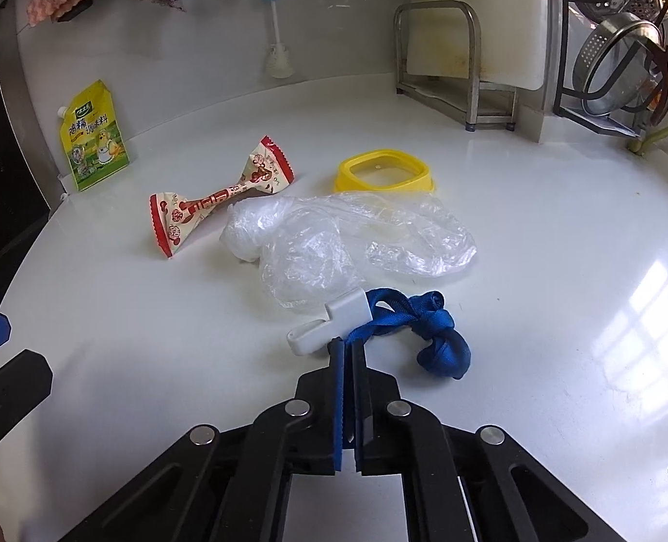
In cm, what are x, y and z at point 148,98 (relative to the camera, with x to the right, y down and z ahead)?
(-30.9, -28.8, 36.0)

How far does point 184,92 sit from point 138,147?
12.2 centimetres

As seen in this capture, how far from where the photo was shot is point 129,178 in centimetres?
34.9

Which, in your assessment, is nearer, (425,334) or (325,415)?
(325,415)

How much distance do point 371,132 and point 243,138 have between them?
17.0cm

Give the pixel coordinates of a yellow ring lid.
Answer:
[384,171]

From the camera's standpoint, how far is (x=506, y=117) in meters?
0.29

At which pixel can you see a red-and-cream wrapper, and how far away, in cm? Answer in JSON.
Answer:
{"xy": [217, 200], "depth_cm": 19.7}

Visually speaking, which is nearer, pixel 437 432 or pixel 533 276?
pixel 437 432

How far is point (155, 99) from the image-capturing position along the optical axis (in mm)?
367

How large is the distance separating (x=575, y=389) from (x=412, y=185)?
6.28 inches

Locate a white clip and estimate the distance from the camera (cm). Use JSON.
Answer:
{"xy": [331, 321], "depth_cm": 12.0}

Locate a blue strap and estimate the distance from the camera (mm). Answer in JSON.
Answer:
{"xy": [433, 333], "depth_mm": 118}

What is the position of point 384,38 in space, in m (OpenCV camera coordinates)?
(0.081, -0.394, 0.386)

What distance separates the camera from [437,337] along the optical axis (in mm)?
114

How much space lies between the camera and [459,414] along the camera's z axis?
4.09 inches

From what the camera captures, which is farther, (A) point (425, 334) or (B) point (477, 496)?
(A) point (425, 334)

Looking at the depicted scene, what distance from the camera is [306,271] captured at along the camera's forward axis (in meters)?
0.13

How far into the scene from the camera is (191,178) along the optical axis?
291 mm

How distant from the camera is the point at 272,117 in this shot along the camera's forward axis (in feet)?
1.35

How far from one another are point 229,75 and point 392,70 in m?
0.28

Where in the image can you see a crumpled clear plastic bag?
(343, 241)
